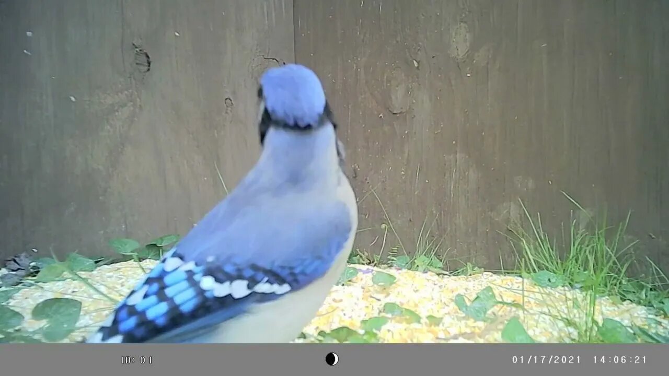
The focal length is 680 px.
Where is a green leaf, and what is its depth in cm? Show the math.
Location: (57, 317)
Edge pixels: (42, 331), (80, 302)
Size in the image = sqrt((80 - 42)**2 + (331 - 302)**2) = 48 px
True size ~ 3.3 cm
Distance from the camera = focal length * true size / size in the image = 680 * 3.3 / 48 = 46.8 cm
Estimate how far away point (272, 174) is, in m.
0.466
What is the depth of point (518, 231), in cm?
51.5
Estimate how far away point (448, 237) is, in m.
0.526
